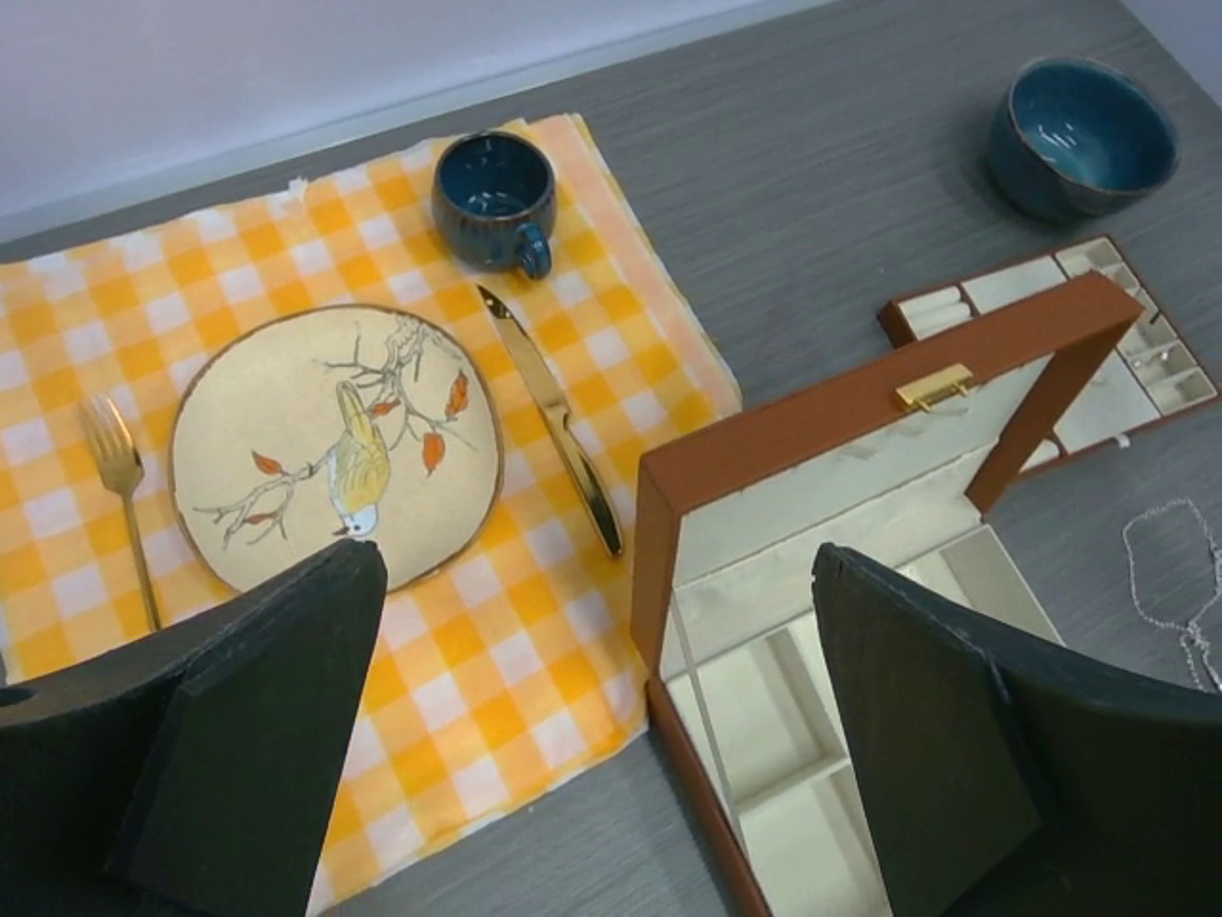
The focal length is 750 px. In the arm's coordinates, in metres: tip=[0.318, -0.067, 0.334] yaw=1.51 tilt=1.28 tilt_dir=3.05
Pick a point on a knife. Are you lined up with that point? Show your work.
Knife: at (541, 383)
Going straight down, the gripper lands at: (551, 701)
Error right in the image ≈ -0.013 m
Error up in the image ≈ 0.207 m
Image right, in the arm's axes = (cos(yaw), sin(yaw)) = (cos(1.51), sin(1.51)) = (0.061, 0.998)
Image up, in the arm's axes = (-sin(yaw), cos(yaw)) = (-0.998, 0.061)
Move = error right · image right + error up · image up = -0.013 · (0.061, 0.998) + 0.207 · (-0.998, 0.061) = (-0.207, 0.000) m
Target = tip + move = (0.318, -0.067) + (-0.207, 0.000) = (0.111, -0.067) m
Distance to move = √((-0.207)² + 0.000²) = 0.207 m
Lined up (within 0.02 m)? 0.207 ≥ 0.02, so no
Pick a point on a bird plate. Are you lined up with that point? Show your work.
Bird plate: at (340, 421)
Going straight down, the gripper lands at: (551, 701)
Error right in the image ≈ -0.139 m
Error up in the image ≈ 0.169 m
Image right, in the arm's axes = (cos(yaw), sin(yaw)) = (cos(1.51), sin(1.51)) = (0.061, 0.998)
Image up, in the arm's axes = (-sin(yaw), cos(yaw)) = (-0.998, 0.061)
Move = error right · image right + error up · image up = -0.139 · (0.061, 0.998) + 0.169 · (-0.998, 0.061) = (-0.177, -0.128) m
Target = tip + move = (0.318, -0.067) + (-0.177, -0.128) = (0.141, -0.195) m
Distance to move = √((-0.177)² + (-0.128)²) = 0.218 m
Lined up (within 0.02 m)? 0.218 ≥ 0.02, so no
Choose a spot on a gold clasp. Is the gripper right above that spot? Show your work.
Gold clasp: at (948, 383)
Going straight down, the gripper lands at: (551, 701)
Error right in the image ≈ 0.141 m
Error up in the image ≈ 0.096 m
Image right, in the arm's axes = (cos(yaw), sin(yaw)) = (cos(1.51), sin(1.51)) = (0.061, 0.998)
Image up, in the arm's axes = (-sin(yaw), cos(yaw)) = (-0.998, 0.061)
Move = error right · image right + error up · image up = 0.141 · (0.061, 0.998) + 0.096 · (-0.998, 0.061) = (-0.087, 0.147) m
Target = tip + move = (0.318, -0.067) + (-0.087, 0.147) = (0.231, 0.080) m
Distance to move = √((-0.087)² + 0.147²) = 0.171 m
Lined up (within 0.02 m)? 0.171 ≥ 0.02, so no
